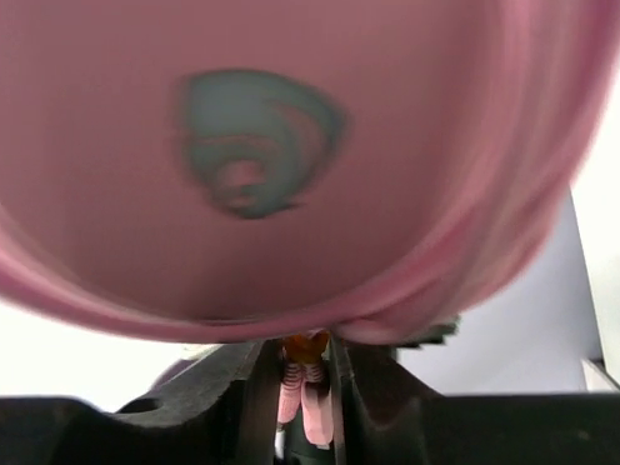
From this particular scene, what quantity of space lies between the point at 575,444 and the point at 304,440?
20.4 cm

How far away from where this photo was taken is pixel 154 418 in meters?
0.066

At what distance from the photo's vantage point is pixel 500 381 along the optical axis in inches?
24.52

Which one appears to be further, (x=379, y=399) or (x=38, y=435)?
(x=379, y=399)

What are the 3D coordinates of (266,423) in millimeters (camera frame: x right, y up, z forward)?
(-11, -49, 124)

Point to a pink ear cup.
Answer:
(296, 133)

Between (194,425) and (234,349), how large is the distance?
0.134 ft

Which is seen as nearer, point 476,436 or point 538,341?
point 476,436

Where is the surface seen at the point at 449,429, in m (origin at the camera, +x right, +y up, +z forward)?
(0.010, -0.014, 0.035)

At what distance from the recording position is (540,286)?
60.1 centimetres

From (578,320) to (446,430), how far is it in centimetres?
64.7

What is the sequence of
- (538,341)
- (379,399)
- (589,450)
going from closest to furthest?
1. (589,450)
2. (379,399)
3. (538,341)

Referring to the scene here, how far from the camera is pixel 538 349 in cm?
60.7

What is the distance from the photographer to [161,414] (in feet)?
0.226

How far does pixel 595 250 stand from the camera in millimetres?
473

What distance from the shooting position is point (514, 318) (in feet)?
2.009

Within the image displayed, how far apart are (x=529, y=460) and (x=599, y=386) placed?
0.618 meters

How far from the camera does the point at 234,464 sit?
87 millimetres
